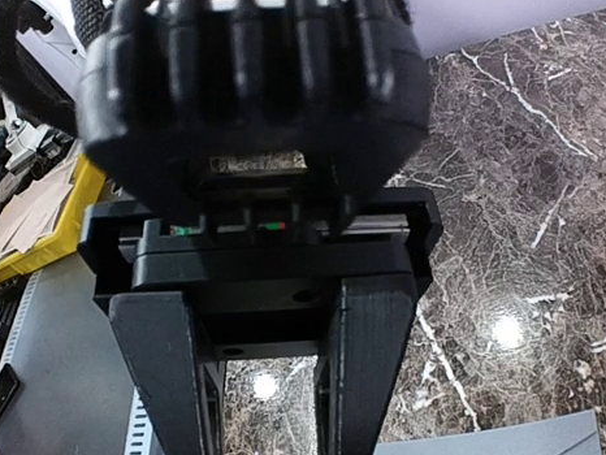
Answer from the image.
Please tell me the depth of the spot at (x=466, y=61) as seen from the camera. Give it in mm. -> about 583 mm
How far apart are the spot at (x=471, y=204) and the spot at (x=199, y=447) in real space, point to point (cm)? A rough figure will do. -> about 40 cm
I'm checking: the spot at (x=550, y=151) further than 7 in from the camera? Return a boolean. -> true
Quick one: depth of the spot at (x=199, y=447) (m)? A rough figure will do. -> about 0.09 m
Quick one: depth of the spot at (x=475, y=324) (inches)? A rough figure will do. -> about 14 in
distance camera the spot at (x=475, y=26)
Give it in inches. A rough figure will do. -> about 24 in
